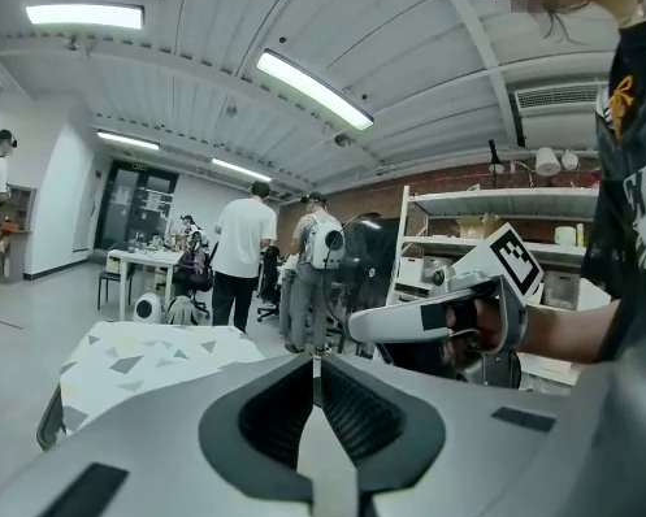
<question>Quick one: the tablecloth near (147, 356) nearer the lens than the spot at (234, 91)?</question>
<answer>Yes.</answer>
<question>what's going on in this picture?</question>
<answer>it's a wide-angle view over a gripper's dark jaws into a workshop-like room, with people standing around, a white shelving unit, desks, and someone on the right holding a device with a black-and-white marker on it.</answer>
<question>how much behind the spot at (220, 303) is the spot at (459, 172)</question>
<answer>Around 0.57 m.</answer>
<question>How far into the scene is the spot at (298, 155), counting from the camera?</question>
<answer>Around 3.69 m.</answer>
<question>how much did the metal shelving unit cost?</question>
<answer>can't tell from the photo</answer>
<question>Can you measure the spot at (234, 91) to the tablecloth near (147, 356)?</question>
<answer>Around 2.72 m.</answer>
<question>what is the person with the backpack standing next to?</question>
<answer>a person in a white t-shirt</answer>
